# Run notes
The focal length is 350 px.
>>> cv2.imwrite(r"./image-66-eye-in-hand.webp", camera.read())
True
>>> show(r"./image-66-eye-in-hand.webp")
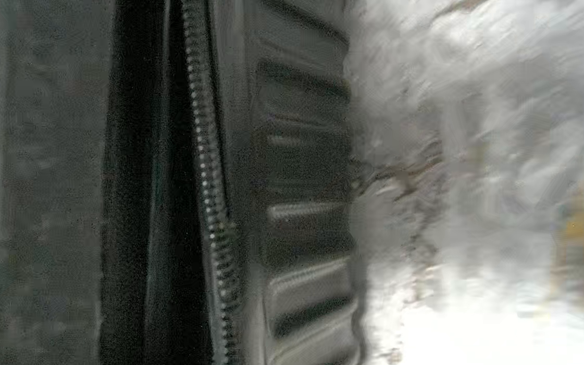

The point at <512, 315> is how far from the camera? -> Approximately 12 cm
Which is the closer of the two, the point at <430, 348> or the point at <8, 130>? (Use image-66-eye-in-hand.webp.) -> The point at <8, 130>
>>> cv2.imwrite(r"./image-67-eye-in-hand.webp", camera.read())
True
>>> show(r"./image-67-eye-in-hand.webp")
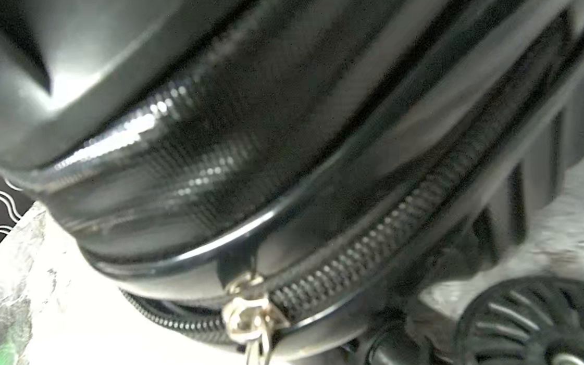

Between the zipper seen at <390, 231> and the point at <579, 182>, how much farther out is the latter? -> Approximately 8 cm
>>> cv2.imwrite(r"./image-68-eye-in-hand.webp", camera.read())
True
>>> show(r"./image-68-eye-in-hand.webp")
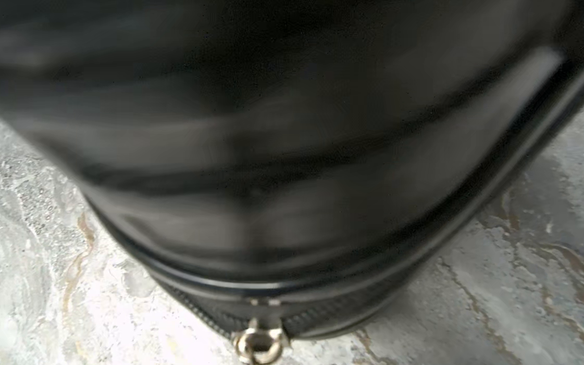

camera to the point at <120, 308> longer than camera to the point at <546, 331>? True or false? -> True
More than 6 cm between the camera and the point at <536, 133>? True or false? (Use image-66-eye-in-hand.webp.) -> True
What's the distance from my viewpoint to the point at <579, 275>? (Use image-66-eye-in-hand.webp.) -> Approximately 11 cm
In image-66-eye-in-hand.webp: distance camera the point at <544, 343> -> Approximately 12 cm
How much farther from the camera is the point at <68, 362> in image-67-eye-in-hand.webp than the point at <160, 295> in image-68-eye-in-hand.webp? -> 5 cm
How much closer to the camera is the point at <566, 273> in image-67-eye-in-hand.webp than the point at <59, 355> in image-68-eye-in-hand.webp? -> 5 cm
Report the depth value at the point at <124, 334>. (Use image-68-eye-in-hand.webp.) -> Approximately 20 cm
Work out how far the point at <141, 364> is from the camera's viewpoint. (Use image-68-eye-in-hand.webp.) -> Approximately 19 cm
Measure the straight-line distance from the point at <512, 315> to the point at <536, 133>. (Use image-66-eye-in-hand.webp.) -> Approximately 6 cm
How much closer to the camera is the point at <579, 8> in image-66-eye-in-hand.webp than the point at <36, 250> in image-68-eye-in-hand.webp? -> 12 cm
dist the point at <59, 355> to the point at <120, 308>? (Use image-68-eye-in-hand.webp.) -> Approximately 5 cm
